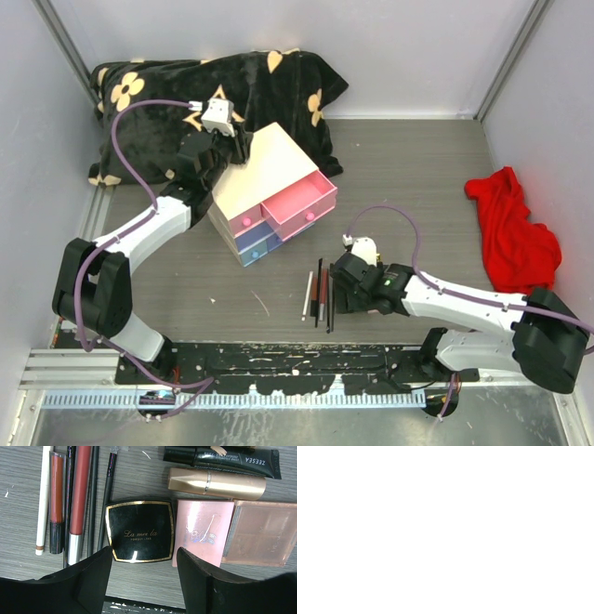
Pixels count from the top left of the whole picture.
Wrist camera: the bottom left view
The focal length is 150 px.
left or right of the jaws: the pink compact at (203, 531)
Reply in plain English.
Relative to my fingers, the pink compact at (203, 531) is on my right.
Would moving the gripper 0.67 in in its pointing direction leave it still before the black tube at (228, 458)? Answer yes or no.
Yes
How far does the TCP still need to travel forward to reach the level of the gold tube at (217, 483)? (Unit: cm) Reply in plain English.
In the pointing direction, the distance still to close between the jaws and the gold tube at (217, 483) is 2.8 cm.
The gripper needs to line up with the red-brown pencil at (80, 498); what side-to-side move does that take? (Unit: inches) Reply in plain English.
Relative to the jaws, the side-to-side position of the red-brown pencil at (80, 498) is 2.4 in to the left.
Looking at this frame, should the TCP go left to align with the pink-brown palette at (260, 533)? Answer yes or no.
No
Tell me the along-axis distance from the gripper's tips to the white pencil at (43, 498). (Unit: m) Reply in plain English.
Along the tool axis, the white pencil at (43, 498) sits beyond the tool tip by 0.041 m.
